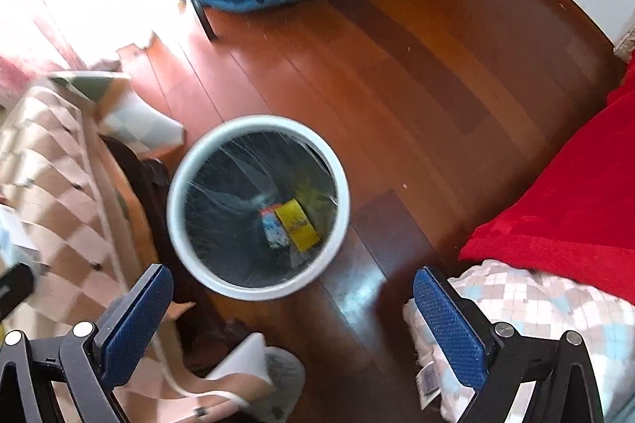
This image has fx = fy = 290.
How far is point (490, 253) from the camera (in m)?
0.344
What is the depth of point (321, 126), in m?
0.688
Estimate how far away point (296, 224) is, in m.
0.585
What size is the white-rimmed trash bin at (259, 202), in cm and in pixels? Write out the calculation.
Real size ≈ 25.0 cm
Edges: (258, 115), (258, 300)
Apparent size = 300 - 115 = 185 px
